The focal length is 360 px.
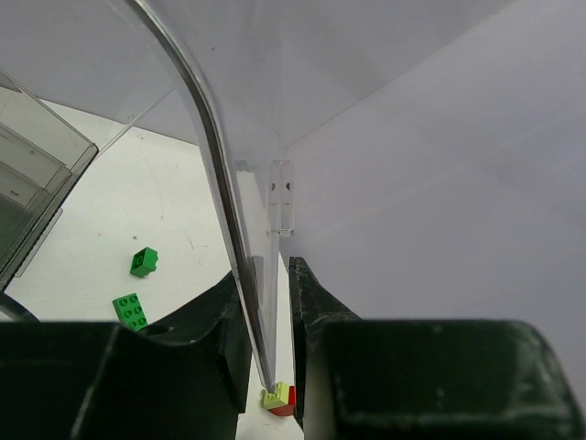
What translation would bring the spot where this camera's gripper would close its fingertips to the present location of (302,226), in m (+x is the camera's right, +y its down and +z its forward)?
(0.046, -0.008, 0.755)

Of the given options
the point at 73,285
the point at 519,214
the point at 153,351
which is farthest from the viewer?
the point at 519,214

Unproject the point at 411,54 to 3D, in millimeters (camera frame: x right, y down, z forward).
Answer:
(257, -346, 732)

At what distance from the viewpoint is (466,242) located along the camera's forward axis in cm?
70.8

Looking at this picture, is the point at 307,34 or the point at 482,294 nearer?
the point at 307,34

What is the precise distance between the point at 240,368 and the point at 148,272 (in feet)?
1.495

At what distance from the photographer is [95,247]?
0.482 m

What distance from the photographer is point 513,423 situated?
0.029 m

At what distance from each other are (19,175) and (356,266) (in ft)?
2.140

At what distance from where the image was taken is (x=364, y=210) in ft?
2.695

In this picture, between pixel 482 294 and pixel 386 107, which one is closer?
pixel 482 294

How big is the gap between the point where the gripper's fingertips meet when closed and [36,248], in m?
0.393

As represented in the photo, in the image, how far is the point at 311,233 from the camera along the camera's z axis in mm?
891

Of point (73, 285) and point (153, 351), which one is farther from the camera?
point (73, 285)

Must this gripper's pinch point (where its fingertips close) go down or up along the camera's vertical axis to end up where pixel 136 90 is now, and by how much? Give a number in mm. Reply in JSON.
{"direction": "up", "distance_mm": 227}

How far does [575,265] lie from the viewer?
610 millimetres

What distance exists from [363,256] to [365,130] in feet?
0.945

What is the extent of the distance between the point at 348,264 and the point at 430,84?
42.8cm

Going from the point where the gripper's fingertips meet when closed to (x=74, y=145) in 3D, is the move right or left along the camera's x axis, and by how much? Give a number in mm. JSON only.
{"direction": "left", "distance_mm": 198}

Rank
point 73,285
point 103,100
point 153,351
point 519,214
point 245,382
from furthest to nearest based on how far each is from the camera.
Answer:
1. point 519,214
2. point 103,100
3. point 73,285
4. point 245,382
5. point 153,351

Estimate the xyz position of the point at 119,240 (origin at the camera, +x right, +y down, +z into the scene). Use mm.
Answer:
(-241, 25, 517)

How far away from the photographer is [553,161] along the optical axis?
633 mm

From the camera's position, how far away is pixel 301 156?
0.913 m

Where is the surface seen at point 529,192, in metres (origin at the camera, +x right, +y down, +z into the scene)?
(0.446, -0.056, 0.652)

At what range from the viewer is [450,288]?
0.720 metres

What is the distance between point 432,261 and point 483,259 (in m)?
0.095

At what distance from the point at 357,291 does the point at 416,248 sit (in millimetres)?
164
